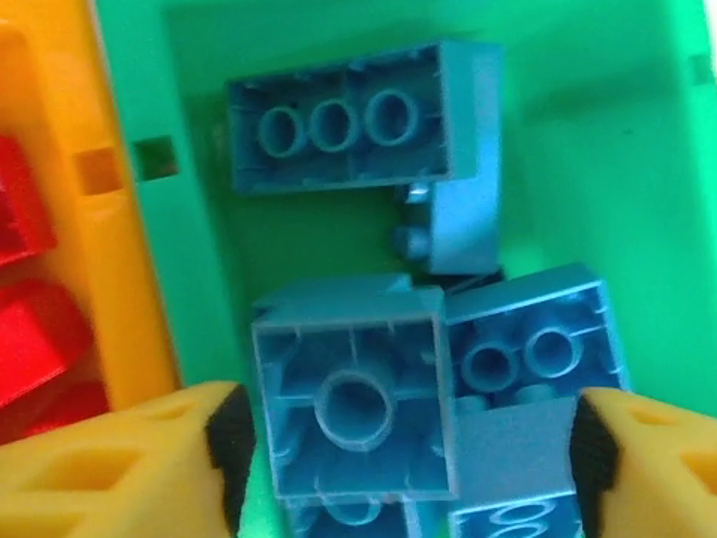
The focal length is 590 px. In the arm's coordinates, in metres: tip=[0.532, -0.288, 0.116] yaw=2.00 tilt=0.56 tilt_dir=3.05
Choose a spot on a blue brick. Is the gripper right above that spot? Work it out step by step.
Blue brick: pixel (538, 328)
Going straight down, the gripper lands at: (387, 389)
Error right in the picture ≈ 0.045 m
Error up in the picture ≈ 0.005 m
Picture right, in the arm's axes = (cos(yaw), sin(yaw)) = (cos(2.00), sin(2.00)) = (-0.416, 0.909)
Picture up, in the arm's axes = (-sin(yaw), cos(yaw)) = (-0.909, -0.416)
Move = error right × picture right + error up × picture up = 0.045 × (-0.416, 0.909) + 0.005 × (-0.909, -0.416) = (-0.023, 0.039) m
New position = tip + move = (0.532, -0.288) + (-0.023, 0.039) = (0.509, -0.249) m
Length of the move = √((-0.023)² + 0.039²) = 0.045 m
Lined up (within 0.02 m)? 0.045 ≥ 0.02, so no
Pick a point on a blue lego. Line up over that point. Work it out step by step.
Blue lego: pixel (388, 119)
Going straight down, the gripper lands at: (387, 389)
Error right in the picture ≈ 0.009 m
Error up in the picture ≈ 0.055 m
Picture right, in the arm's axes = (cos(yaw), sin(yaw)) = (cos(2.00), sin(2.00)) = (-0.416, 0.909)
Picture up, in the arm's axes = (-sin(yaw), cos(yaw)) = (-0.909, -0.416)
Move = error right × picture right + error up × picture up = 0.009 × (-0.416, 0.909) + 0.055 × (-0.909, -0.416) = (-0.054, -0.015) m
New position = tip + move = (0.532, -0.288) + (-0.054, -0.015) = (0.478, -0.303) m
Length of the move = √((-0.054)² + (-0.015)²) = 0.056 m
Lined up already (within 0.02 m)? 0.056 ≥ 0.02, so no
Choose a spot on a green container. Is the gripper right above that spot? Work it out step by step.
Green container: pixel (617, 176)
Going straight down, the gripper lands at: (387, 389)
Error right in the picture ≈ 0.068 m
Error up in the picture ≈ 0.043 m
Picture right, in the arm's axes = (cos(yaw), sin(yaw)) = (cos(2.00), sin(2.00)) = (-0.416, 0.909)
Picture up, in the arm's axes = (-sin(yaw), cos(yaw)) = (-0.909, -0.416)
Move = error right × picture right + error up × picture up = 0.068 × (-0.416, 0.909) + 0.043 × (-0.909, -0.416) = (-0.067, 0.044) m
New position = tip + move = (0.532, -0.288) + (-0.067, 0.044) = (0.465, -0.244) m
Length of the move = √((-0.067)² + 0.044²) = 0.080 m
Lined up (within 0.02 m)? 0.080 ≥ 0.02, so no
